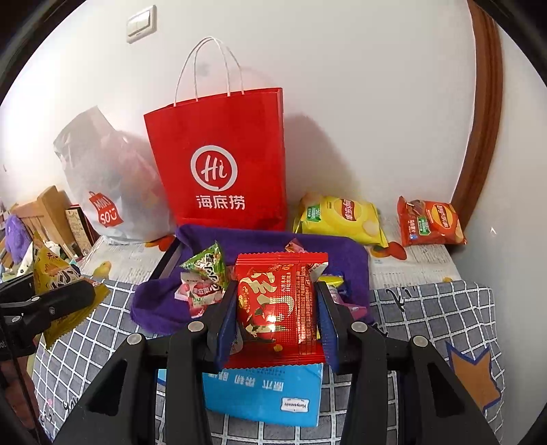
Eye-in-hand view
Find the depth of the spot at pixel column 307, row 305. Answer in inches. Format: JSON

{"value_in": 3.8}

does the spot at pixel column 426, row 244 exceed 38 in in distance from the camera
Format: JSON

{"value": false}

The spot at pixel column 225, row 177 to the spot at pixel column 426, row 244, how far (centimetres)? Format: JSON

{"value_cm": 44.0}

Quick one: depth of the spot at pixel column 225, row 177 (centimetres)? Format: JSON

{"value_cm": 32.9}

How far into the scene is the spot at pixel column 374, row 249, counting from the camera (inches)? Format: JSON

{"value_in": 15.2}

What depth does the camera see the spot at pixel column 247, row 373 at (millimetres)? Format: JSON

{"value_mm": 176}

